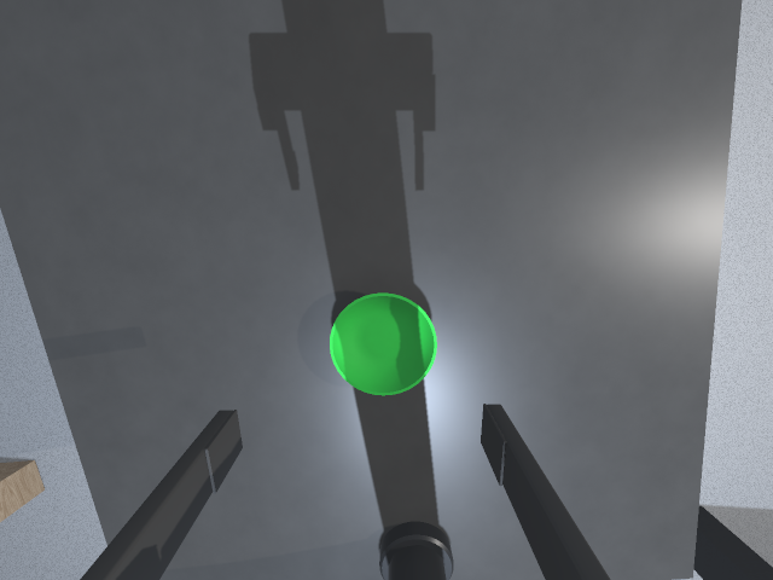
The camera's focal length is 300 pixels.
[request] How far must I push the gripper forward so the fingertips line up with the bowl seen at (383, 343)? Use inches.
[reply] 7.6 in
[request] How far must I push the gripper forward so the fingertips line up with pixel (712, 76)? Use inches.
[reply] 8.2 in
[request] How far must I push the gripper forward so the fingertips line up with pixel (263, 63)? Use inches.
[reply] 8.7 in
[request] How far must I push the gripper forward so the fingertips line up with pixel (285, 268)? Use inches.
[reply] 8.2 in
